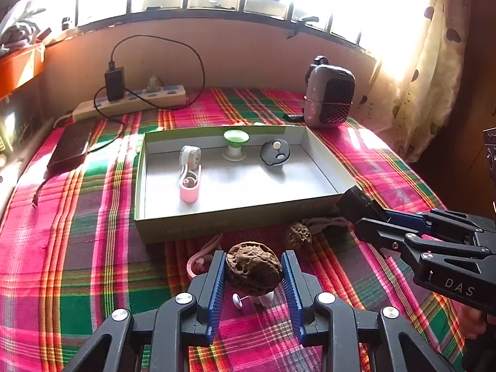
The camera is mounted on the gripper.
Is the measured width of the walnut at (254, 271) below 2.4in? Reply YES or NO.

YES.

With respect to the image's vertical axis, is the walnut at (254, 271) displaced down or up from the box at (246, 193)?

down

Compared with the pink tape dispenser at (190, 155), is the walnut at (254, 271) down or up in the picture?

down

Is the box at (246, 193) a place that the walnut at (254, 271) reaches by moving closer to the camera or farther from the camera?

farther

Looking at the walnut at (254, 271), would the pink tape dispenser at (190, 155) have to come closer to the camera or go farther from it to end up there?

closer

